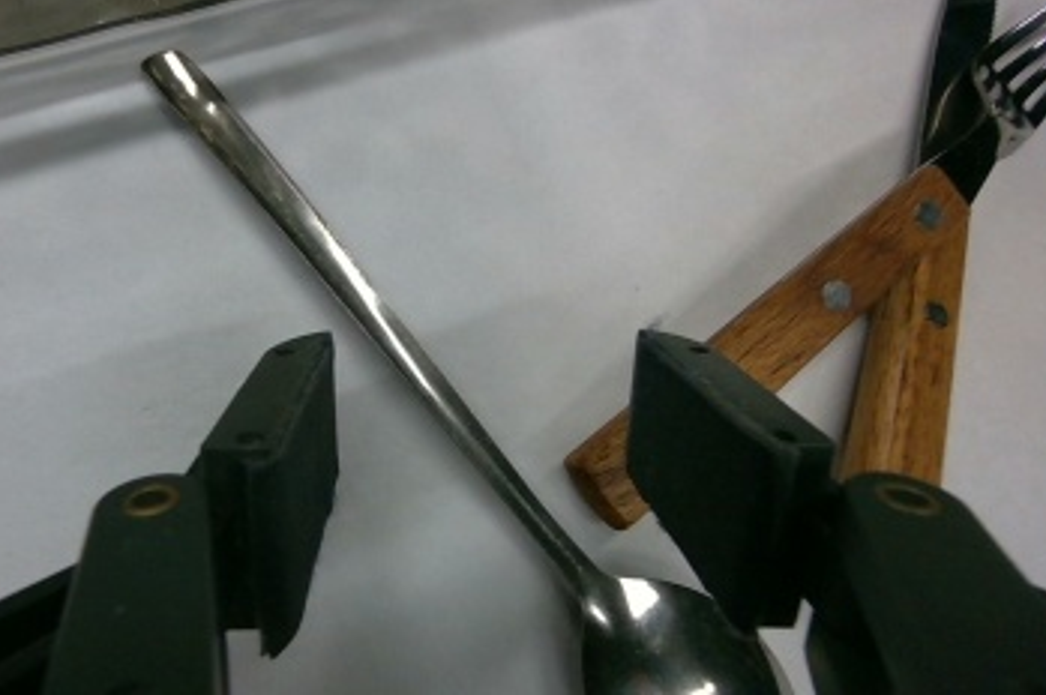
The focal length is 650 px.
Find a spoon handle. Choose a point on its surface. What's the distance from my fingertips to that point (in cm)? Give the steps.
Where the fingertips would meet: pixel (486, 379), depth ≈ 11.4 cm
Spoon handle: pixel (178, 76), depth ≈ 13.2 cm
Ahead = object depth - fingertip depth = 13.2 - 11.4 = 1.8 cm
Right of the fingertips ≈ -6.1 cm
Down from the fingertips ≈ -6.1 cm
Total distance = √(ahead² + right² + down²) = √(1.8² + (-6.1)² + (-6.1)²) = 8.8 cm
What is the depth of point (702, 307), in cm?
13.9
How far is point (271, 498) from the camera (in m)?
0.066
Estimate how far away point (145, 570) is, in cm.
5.5
